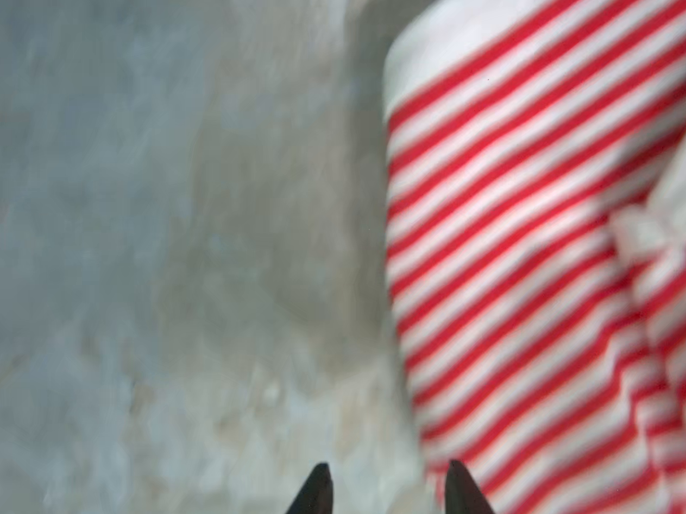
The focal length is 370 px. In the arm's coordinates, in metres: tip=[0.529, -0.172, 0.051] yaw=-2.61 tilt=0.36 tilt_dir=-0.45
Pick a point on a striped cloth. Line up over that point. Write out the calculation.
Striped cloth: at (672, 406)
Where the gripper would land: (408, 399)
Gap right in the image ~ 0.087 m
Gap up in the image ~ 0.004 m
Image right, in the arm's axes = (cos(yaw), sin(yaw)) = (cos(-2.61), sin(-2.61)) = (-0.862, -0.507)
Image up, in the arm's axes = (-sin(yaw), cos(yaw)) = (0.507, -0.862)
Move = gap right * image right + gap up * image up = 0.087 * (-0.862, -0.507) + 0.004 * (0.507, -0.862) = (-0.073, -0.048) m
Goal = tip + move = (0.529, -0.172) + (-0.073, -0.048) = (0.456, -0.220) m
Distance to move = sqrt((-0.073)**2 + (-0.048)**2) = 0.087 m
Lined up before moving (within 0.02 m)? 0.087 >= 0.02, so no
